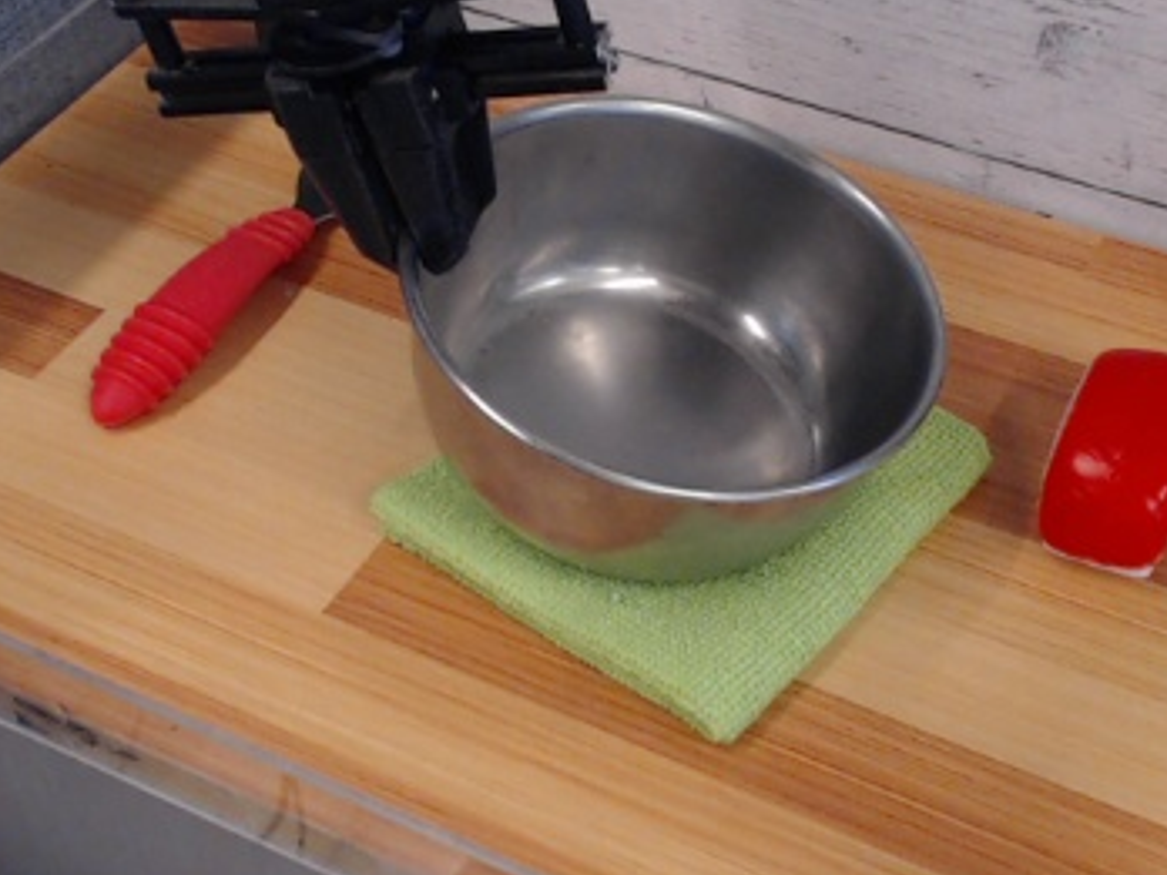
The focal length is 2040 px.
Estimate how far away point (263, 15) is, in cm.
40.0
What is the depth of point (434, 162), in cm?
41.1
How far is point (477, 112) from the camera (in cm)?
43.0
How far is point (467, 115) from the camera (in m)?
0.414
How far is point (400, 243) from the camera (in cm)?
44.2
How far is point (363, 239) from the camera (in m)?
0.433
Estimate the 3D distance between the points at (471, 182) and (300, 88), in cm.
4.6
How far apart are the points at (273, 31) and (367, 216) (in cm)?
4.2
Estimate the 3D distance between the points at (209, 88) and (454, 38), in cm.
5.6
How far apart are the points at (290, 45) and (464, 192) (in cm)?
4.5
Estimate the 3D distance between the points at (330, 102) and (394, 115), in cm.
1.5
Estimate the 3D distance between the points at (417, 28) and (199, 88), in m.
0.056
